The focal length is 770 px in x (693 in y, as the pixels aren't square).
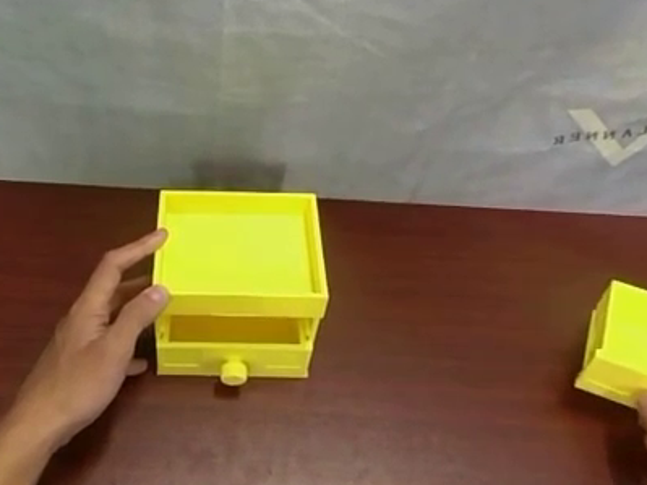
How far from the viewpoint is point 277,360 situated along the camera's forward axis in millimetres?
576

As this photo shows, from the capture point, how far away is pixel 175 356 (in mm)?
559

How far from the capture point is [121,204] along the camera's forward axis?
693mm

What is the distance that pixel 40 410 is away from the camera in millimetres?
435

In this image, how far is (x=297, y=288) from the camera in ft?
1.665

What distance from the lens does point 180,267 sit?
0.508 meters

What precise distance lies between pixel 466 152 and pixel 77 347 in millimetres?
369

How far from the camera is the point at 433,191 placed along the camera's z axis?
2.340 ft

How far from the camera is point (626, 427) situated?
61.0 cm

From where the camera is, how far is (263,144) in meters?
0.623

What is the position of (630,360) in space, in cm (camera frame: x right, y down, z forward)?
(20.3, 8.5, 56.8)

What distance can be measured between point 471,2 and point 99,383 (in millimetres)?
346

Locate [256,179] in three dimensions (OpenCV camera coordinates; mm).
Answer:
(-58, -61, 671)

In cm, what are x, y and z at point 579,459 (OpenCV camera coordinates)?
(17.2, 16.3, 58.6)

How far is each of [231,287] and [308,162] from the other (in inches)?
7.55
